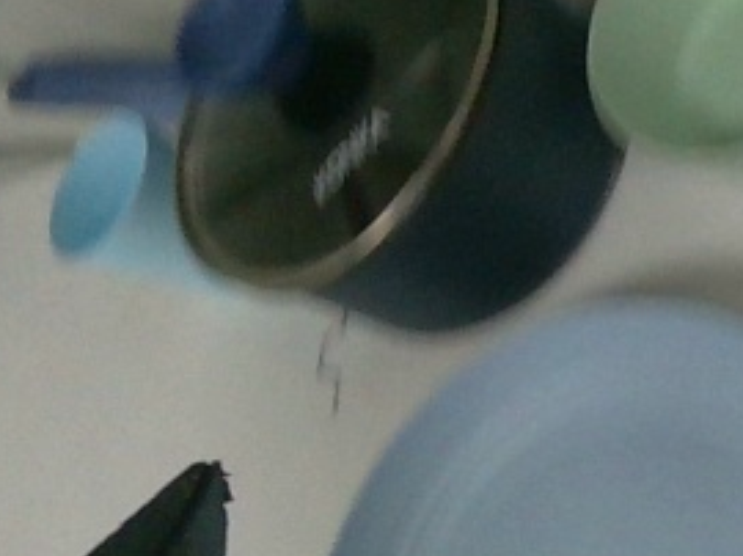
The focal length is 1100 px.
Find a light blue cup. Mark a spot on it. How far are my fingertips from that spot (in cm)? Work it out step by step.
Where the fingertips would meet: pixel (623, 471), depth ≈ 10.0 cm
Light blue cup: pixel (111, 218), depth ≈ 47.7 cm
Ahead = object depth - fingertip depth = 47.7 - 10.0 = 37.7 cm
Right of the fingertips ≈ -19.4 cm
Down from the fingertips ≈ -2.5 cm
Distance = √(ahead² + right² + down²) = √(37.7² + (-19.4)² + (-2.5)²) = 42.5 cm
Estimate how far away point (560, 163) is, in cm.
39.4
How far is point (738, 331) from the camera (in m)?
0.328
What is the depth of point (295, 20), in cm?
37.8
